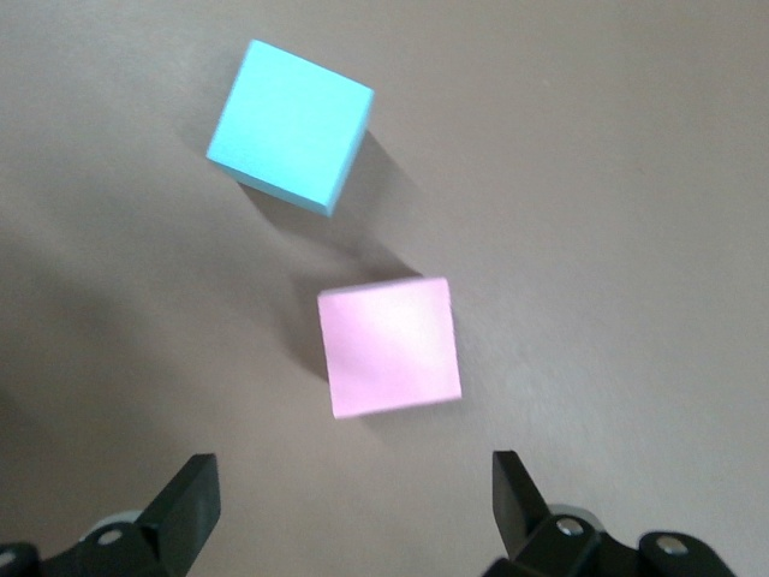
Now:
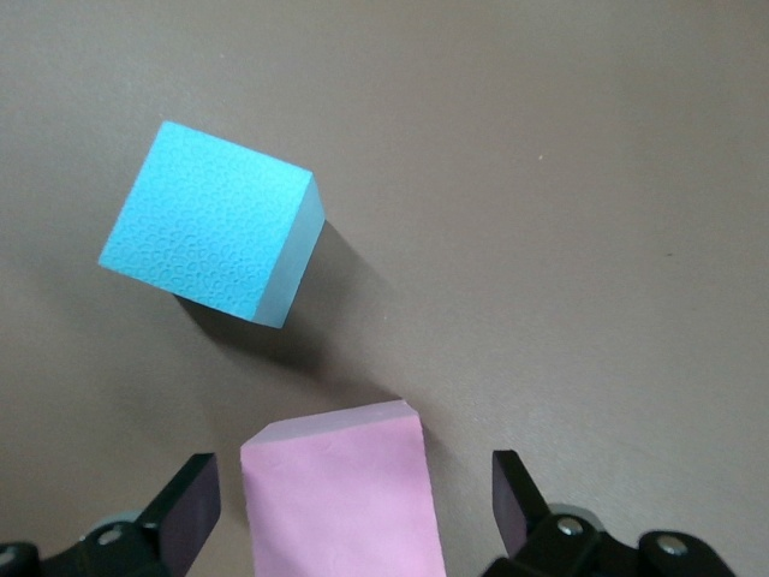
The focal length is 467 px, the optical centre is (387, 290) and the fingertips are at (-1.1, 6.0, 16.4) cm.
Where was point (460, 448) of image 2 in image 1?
[466, 314]
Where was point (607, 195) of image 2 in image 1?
[597, 117]
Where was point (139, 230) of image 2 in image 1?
[238, 131]
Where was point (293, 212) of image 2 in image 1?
[356, 123]
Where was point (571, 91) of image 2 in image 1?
[578, 23]
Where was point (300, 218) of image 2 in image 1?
[360, 128]
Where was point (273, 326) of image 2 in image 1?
[328, 214]
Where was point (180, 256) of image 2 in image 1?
[270, 154]
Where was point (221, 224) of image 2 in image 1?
[301, 129]
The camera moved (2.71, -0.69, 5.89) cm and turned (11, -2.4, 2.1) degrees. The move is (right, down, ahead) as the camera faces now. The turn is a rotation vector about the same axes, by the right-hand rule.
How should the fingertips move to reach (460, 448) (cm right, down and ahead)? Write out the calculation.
In image 1: (466, 314)
Lens distortion: small
Corrected for the turn = (466, 314) rotated by (-11, 2.4, -2.1) degrees = (491, 403)
Parallax in y = 403 - 448 = -45 px
Pixels from centre = 403 - 290 = 113 px
Depth = (focal length * move down - pixels from centre * move ahead) / parallax = (467 * (-0.69) - 113 * 5.89) / (-45) = (-322.23 - 665.57) / (-45) = -987.8 / (-45) = 22.0 cm
Right of the camera = (x - centre x) * depth / focal length = (460 - 387) * 22.0 / 467 = 3.4 cm
Down from the camera = (y - centre y) * depth / focal length = (448 - 290) * 22.0 / 467 = 7.4 cm
Offset = (right, down, depth) - fingertips = (3.4, 7.4, 22.0) - (-1.1, 6.0, 16.4) = (4.5, 1.4, 5.6) cm
Between the fingers? no
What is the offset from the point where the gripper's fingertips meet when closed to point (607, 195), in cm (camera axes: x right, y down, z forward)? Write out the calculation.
In image 1: (597, 117)
Lens distortion: small
Corrected for the turn = (597, 117) rotated by (-11, 2.4, -2.1) degrees = (605, 203)
Parallax in y = 203 - 195 = 8 px, too small to triangulate
Estimated depth ≈ 23.7 cm
Right of the camera ≈ 11.3 cm
Down from the camera ≈ -4.9 cm
Offset = (right, down, depth) - fingertips = (11.3, -4.9, 23.7) - (-1.1, 6.0, 16.4) = (12.4, -10.9, 7.3) cm
Between the fingers? no
